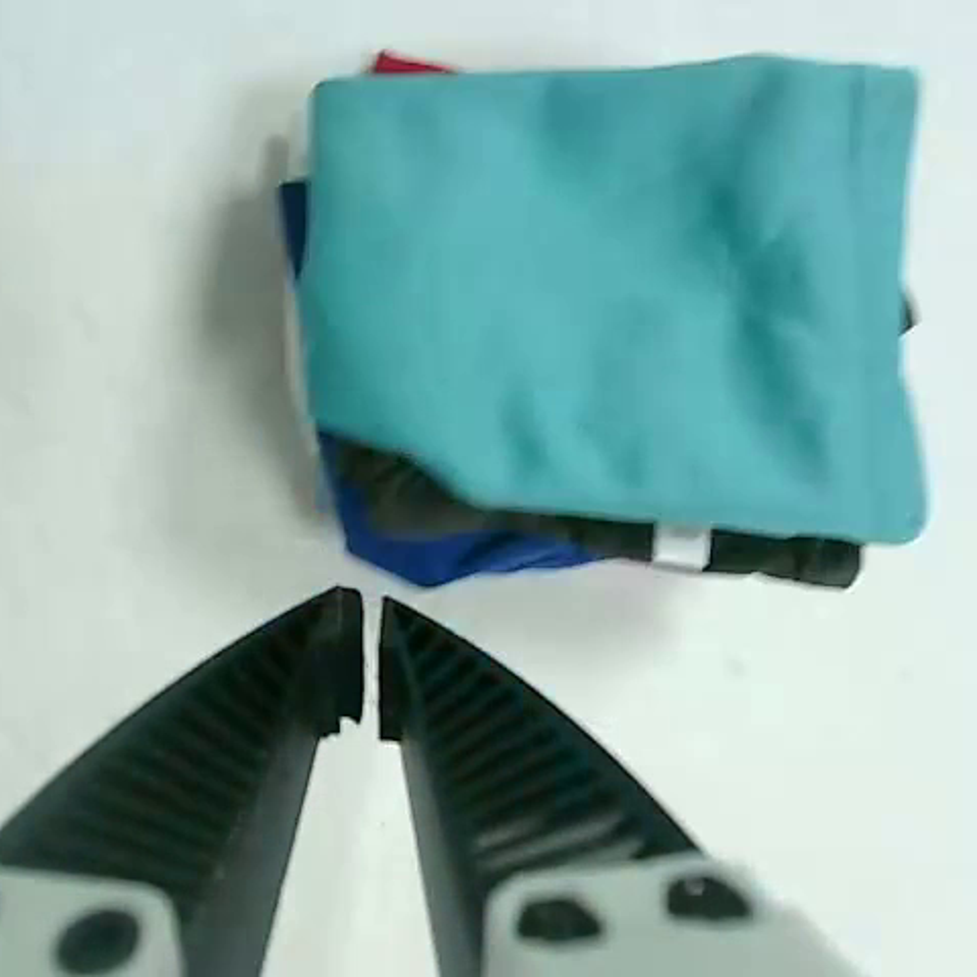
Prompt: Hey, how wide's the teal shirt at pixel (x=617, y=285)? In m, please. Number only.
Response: 0.180

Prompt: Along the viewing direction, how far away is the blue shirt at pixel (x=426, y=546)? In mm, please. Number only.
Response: 260

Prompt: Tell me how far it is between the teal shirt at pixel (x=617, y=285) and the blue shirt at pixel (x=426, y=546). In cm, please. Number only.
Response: 9.3

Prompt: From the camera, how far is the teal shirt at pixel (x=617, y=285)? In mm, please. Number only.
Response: 265

